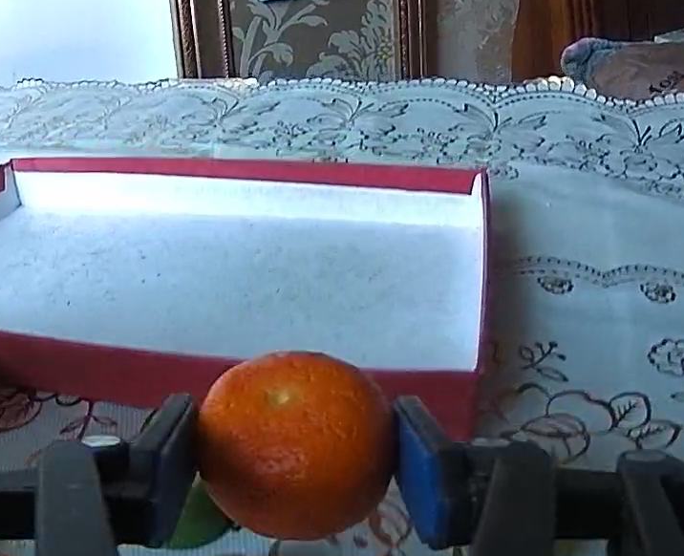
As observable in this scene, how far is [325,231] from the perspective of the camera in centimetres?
39.7

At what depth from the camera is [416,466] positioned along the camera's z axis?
0.110 meters

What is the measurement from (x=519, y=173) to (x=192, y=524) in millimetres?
339

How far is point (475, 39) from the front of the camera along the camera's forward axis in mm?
1225

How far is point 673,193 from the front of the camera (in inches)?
16.98

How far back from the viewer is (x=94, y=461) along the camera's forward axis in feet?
0.291

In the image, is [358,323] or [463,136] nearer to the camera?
[358,323]

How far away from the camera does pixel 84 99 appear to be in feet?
2.271

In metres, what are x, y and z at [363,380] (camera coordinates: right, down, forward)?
(0.004, 0.019, 0.133)

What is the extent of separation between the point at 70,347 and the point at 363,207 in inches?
7.81

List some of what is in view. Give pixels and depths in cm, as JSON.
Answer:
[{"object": "orange", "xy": [298, 444], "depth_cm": 12.2}]

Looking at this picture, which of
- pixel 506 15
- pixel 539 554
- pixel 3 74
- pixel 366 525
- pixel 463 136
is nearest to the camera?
pixel 539 554

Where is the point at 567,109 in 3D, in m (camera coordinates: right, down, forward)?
(0.197, -0.143, 0.583)

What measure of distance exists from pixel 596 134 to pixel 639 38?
846 mm

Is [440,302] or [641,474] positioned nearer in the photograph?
[641,474]

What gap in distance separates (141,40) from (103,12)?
0.069 m

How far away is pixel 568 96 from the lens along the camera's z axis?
60.1 centimetres

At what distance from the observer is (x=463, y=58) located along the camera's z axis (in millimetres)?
1230
